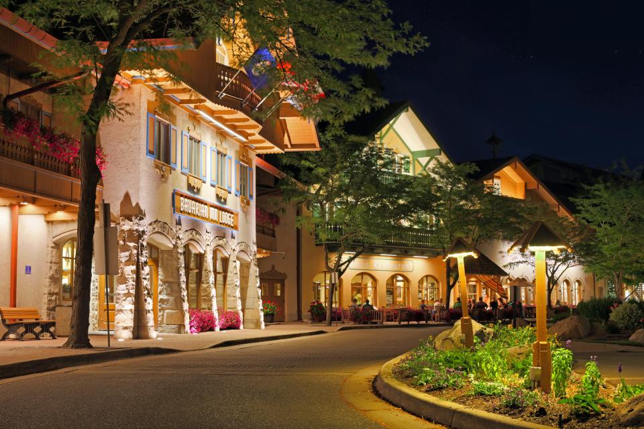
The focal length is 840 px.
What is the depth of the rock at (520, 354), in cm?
1190.6
